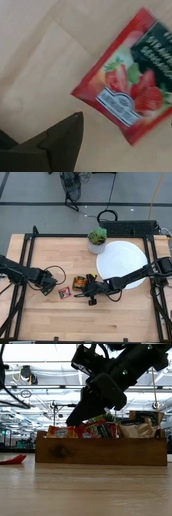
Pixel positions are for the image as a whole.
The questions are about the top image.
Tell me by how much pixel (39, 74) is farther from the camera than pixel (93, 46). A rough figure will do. approx. 21 millimeters
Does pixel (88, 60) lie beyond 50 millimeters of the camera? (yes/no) yes
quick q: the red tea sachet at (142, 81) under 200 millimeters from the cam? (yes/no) yes
